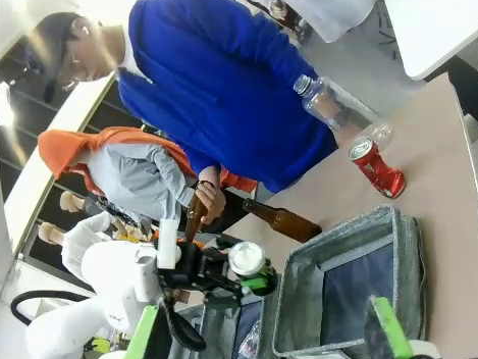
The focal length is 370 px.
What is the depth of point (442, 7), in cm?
71.4
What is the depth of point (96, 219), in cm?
268.5
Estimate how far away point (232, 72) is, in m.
0.843
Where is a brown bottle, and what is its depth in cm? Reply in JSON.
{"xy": [284, 221], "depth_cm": 78.5}
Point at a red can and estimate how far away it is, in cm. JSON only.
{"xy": [389, 181], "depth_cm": 63.5}
